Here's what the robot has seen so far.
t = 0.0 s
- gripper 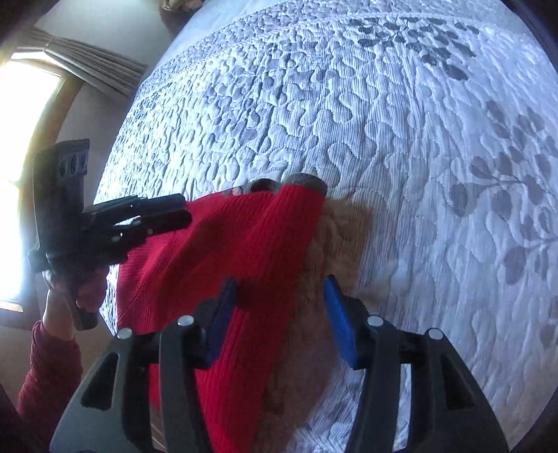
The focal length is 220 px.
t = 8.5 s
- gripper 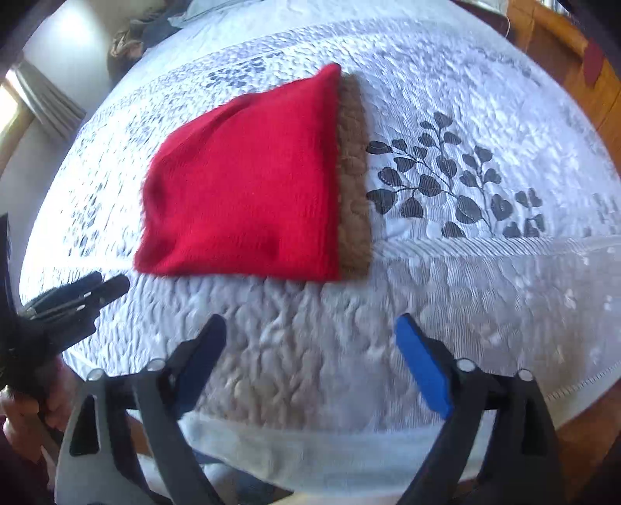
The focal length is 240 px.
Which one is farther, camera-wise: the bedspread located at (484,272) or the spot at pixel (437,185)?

The spot at pixel (437,185) is further away.

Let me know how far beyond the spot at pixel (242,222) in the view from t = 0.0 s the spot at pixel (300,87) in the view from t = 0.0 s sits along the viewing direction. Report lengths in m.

The gap is 0.039 m.

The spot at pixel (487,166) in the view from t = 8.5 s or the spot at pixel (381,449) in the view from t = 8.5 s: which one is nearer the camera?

It's the spot at pixel (381,449) in the view from t = 8.5 s.

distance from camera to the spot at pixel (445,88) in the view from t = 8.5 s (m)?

Approximately 0.249 m.

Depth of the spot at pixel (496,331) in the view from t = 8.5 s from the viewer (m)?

The camera is 0.148 m from the spot at pixel (496,331) in the view from t = 8.5 s.

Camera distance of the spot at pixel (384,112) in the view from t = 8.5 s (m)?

I'd say 0.249 m.

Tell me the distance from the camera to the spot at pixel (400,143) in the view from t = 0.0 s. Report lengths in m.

0.139 m from the camera.

